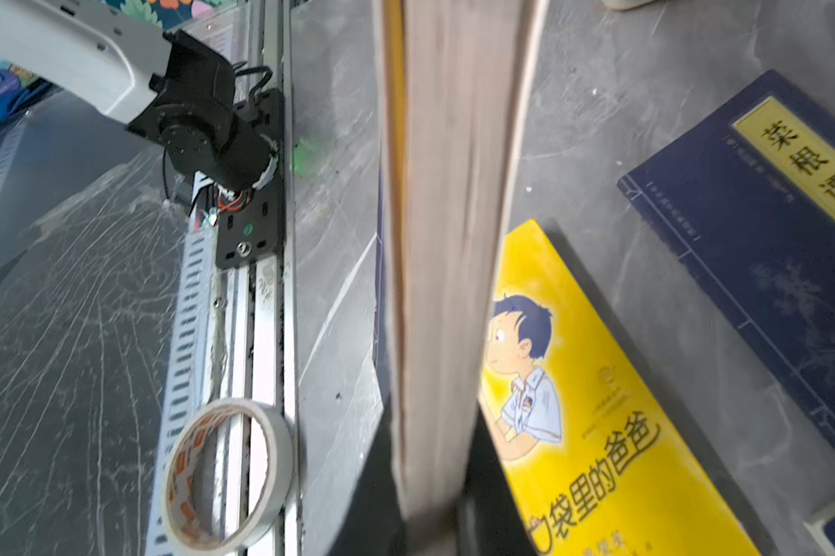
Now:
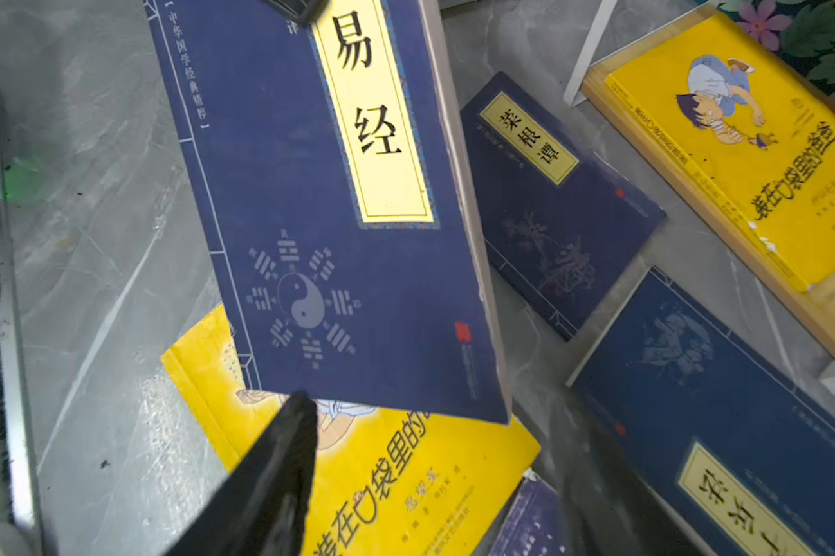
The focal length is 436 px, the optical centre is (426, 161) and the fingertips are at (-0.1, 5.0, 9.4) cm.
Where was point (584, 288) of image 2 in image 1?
out of view
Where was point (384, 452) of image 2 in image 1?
[566, 489]
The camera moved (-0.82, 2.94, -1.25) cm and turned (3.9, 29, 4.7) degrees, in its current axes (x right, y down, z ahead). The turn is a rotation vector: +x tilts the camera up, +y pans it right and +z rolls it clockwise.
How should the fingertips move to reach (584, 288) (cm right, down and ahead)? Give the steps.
In image 1: out of view, so can't triangulate
Depth by eye: about 33.1 cm
Right of the camera: about 12.0 cm
Down from the camera: about 9.0 cm
From the fingertips = (right, down, depth) - fingertips = (12.0, 9.0, 33.1) - (-0.1, 5.0, 9.4) = (12.1, 4.0, 23.7) cm
Is that point where the fingertips would close? no
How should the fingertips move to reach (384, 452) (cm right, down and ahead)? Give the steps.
In image 1: (566, 489)
Lens distortion: small
With the camera's turn undone = (566, 489) rotated by (-3.9, -29, -4.7) degrees = (369, 518)
Shift in y = 518 - 452 = 66 px
Pixels from centre = 518 - 161 = 357 px
Depth = (focal length * move down - pixels from centre * move ahead) / shift = (436 * 2.94 - 357 * (-1.25)) / 66 = (1281.84 - (-446.25)) / 66 = 1728.09 / 66 = 26.2 cm
Right of the camera: about -2.6 cm
Down from the camera: about 16.5 cm
From the fingertips = (right, down, depth) - fingertips = (-2.6, 16.5, 26.2) - (-0.1, 5.0, 9.4) = (-2.5, 11.5, 16.8) cm
Is that point where the fingertips would close? no
